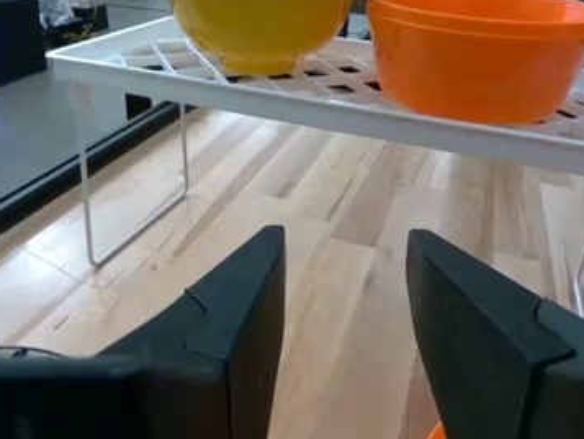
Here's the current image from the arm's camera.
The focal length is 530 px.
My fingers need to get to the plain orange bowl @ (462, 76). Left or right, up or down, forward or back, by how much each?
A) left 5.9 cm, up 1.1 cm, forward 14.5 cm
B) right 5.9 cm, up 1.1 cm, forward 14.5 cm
B)
